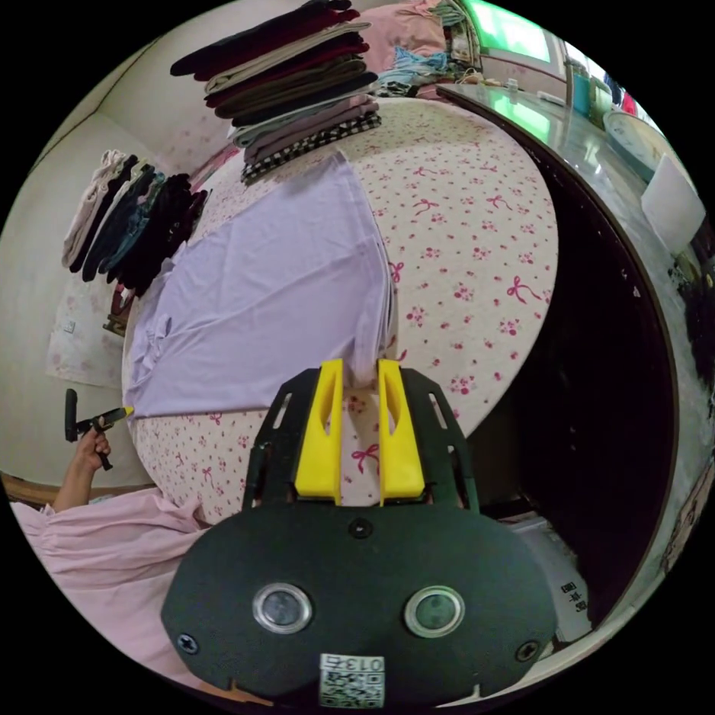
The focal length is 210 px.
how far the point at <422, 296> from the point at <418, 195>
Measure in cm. The distance is about 18.1 cm.
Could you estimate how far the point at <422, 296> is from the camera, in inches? I'd say 8.8 in.
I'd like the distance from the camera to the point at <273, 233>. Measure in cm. It's about 34.3 cm away.
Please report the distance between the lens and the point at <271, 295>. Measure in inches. Depth: 11.7 in.
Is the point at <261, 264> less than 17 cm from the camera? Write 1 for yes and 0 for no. 0
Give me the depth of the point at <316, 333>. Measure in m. 0.256 m.
